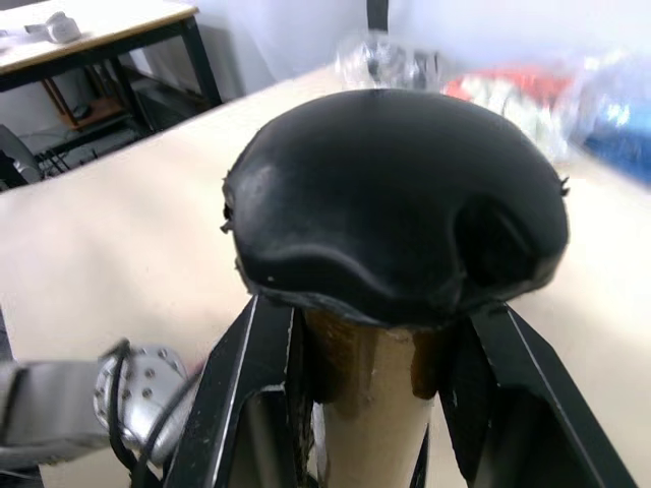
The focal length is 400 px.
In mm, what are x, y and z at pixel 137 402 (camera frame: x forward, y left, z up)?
(240, 114, -97)

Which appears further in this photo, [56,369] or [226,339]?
[56,369]

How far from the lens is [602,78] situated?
0.519 metres

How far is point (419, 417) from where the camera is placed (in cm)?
8.2

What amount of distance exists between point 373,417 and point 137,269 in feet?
1.498

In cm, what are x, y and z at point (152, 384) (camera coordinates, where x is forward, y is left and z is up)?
(24.7, 10.8, -8.9)

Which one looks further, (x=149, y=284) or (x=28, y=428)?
(x=149, y=284)

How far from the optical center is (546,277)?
57 millimetres

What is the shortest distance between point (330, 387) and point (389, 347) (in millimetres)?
18

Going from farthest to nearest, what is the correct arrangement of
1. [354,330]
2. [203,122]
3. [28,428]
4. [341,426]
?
[203,122], [28,428], [341,426], [354,330]

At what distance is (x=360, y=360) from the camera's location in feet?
0.212

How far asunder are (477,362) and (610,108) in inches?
22.22

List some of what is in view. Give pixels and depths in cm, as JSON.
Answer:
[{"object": "bronze tube", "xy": [371, 408], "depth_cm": 7.4}]

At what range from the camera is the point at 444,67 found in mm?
696

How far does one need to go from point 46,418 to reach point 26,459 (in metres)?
0.026

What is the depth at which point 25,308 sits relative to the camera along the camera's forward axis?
44.9 centimetres

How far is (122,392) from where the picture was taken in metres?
0.243

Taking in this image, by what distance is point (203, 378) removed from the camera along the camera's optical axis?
0.060m
